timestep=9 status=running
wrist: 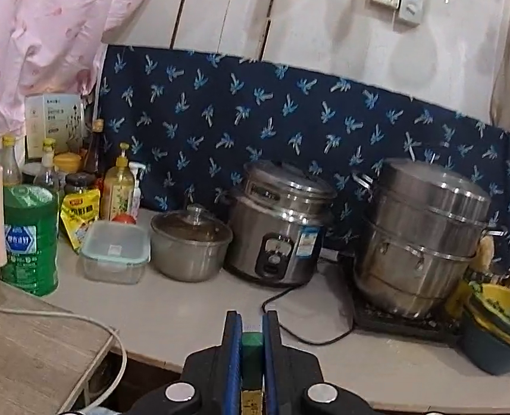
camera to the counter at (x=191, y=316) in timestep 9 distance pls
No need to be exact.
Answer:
about 26 in
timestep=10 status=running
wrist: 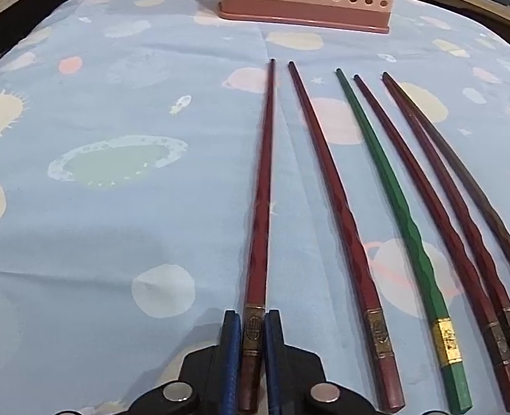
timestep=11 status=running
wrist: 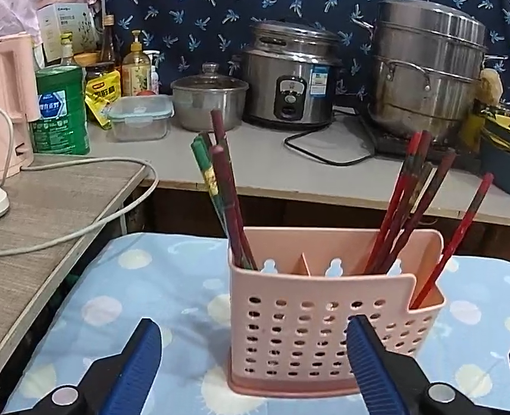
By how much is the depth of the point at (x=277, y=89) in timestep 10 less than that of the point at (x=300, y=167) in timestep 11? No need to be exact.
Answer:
18 in
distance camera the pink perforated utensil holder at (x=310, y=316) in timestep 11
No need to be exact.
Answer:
about 10 in
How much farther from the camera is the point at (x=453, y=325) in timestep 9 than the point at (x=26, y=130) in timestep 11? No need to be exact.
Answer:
8 in
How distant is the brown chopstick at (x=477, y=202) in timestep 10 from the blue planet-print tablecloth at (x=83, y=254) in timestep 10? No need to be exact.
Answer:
about 8 in
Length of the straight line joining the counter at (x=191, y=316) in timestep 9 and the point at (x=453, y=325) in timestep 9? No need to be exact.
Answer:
about 24 in
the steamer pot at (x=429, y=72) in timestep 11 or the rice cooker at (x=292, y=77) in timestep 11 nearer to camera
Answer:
the steamer pot
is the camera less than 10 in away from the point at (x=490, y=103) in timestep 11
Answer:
no
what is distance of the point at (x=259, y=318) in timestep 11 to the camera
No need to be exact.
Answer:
about 10 in
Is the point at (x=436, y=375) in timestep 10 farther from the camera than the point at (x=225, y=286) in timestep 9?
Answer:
no
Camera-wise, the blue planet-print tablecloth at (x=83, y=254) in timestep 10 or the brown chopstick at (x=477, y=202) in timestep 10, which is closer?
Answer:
the blue planet-print tablecloth
